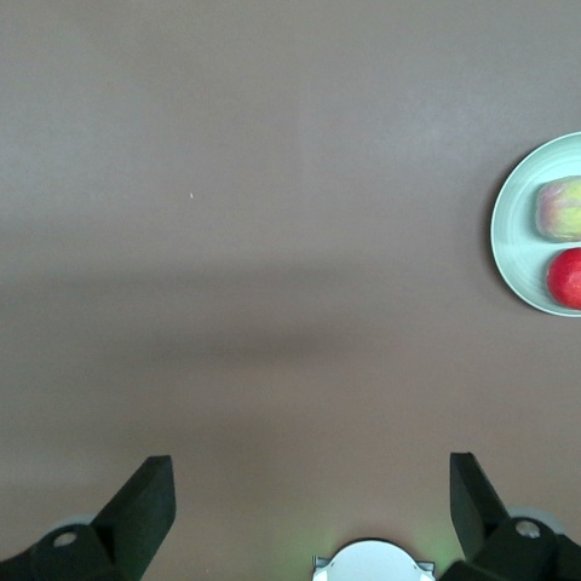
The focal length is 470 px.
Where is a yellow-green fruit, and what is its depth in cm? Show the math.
Pixel: (567, 200)
Opposite edges: (568, 177), (568, 241)
Size in the image = 241 − 177 = 64 px
True size ≈ 7.2 cm
Distance from the camera = focal length × true size / size in the image = 470 × 7.2 / 64 = 52.9 cm
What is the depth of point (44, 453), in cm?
71.6
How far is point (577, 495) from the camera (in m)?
0.672
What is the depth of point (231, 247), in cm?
62.6
